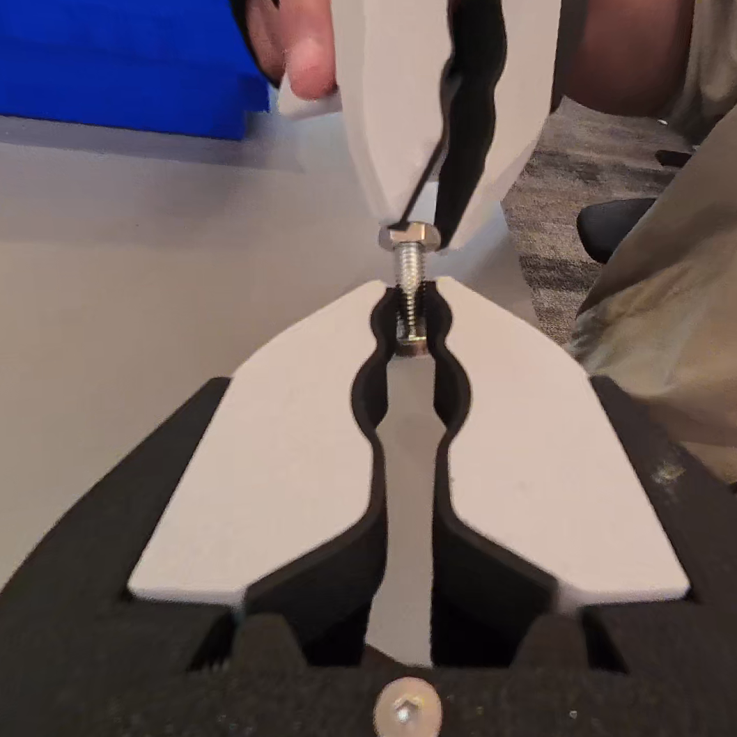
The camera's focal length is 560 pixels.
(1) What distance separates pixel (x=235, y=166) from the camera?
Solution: Approximately 36.7 cm.
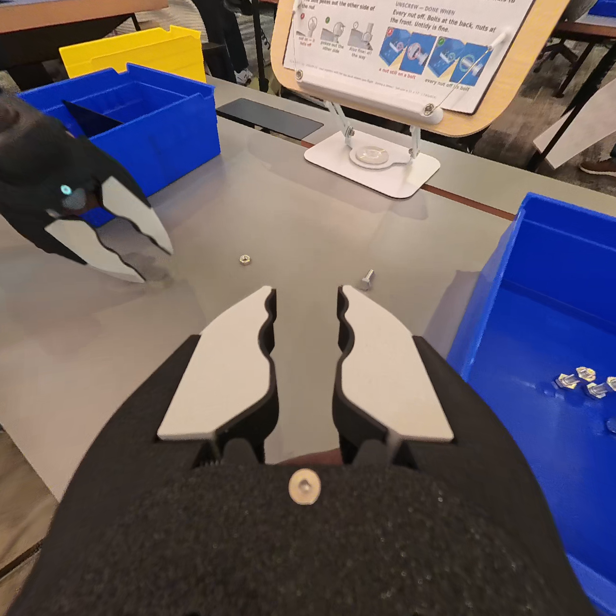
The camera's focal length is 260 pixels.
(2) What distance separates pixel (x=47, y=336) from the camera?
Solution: Approximately 27.6 cm.
